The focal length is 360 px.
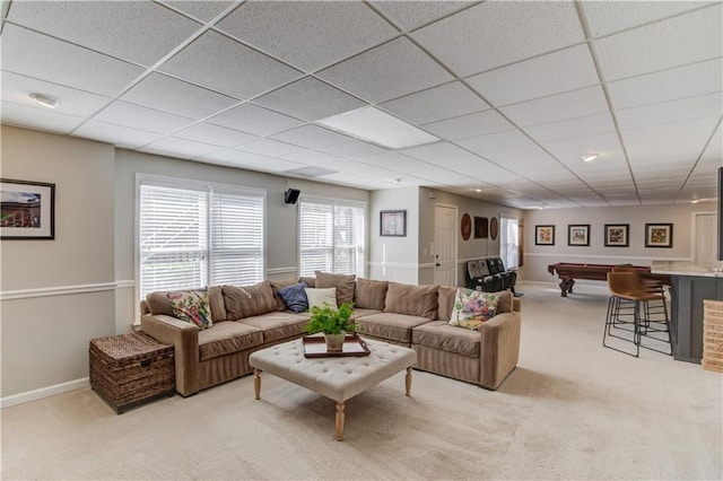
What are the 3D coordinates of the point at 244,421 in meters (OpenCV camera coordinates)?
(-0.90, 1.39, 2.76)

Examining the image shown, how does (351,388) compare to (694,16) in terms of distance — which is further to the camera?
(351,388)

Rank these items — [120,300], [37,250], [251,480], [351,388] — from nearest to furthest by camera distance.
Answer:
[251,480]
[351,388]
[37,250]
[120,300]

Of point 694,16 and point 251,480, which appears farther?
point 251,480

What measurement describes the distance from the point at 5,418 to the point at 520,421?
4.04 m

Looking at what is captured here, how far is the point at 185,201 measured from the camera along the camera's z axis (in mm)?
4441

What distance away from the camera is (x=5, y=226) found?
3.03 m

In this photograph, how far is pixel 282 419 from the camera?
2.79 meters

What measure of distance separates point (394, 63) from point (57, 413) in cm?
368

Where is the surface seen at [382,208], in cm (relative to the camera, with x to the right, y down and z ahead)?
(41, -63, 699)

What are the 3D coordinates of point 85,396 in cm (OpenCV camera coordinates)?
(-248, 141, 323)

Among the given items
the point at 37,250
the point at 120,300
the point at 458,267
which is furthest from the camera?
the point at 458,267

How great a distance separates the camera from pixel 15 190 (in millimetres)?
3074

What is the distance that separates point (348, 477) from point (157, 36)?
2554mm

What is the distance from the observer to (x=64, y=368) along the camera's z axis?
3.35 metres

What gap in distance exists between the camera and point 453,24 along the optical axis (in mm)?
1557

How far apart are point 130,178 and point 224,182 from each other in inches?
43.9

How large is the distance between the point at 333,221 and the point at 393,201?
1227 mm

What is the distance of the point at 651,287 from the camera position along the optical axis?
5020 mm

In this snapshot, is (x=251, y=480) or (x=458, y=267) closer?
(x=251, y=480)

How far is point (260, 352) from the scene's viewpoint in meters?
3.15

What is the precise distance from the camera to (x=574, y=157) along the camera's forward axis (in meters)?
4.03

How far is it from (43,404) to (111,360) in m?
0.83
